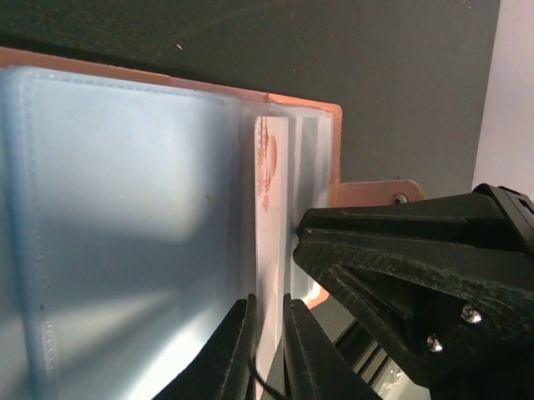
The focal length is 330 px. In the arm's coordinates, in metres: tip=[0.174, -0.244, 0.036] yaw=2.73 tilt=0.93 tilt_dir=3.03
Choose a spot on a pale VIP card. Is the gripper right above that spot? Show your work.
Pale VIP card: at (271, 129)
Going straight down, the gripper lands at: (233, 299)
Error right in the picture: about 0.006 m
Error up in the picture: about 0.053 m
Picture right, in the arm's axes = (cos(yaw), sin(yaw)) = (cos(2.73), sin(2.73)) = (-0.916, 0.400)
Picture up, in the arm's axes = (-sin(yaw), cos(yaw)) = (-0.400, -0.916)
Move = error right * picture right + error up * picture up = 0.006 * (-0.916, 0.400) + 0.053 * (-0.400, -0.916) = (-0.027, -0.046) m
Target = tip + move = (0.174, -0.244) + (-0.027, -0.046) = (0.147, -0.290) m
Length of the move = sqrt((-0.027)^2 + (-0.046)^2) = 0.053 m
Lined up (within 0.02 m)? 0.053 >= 0.02, so no
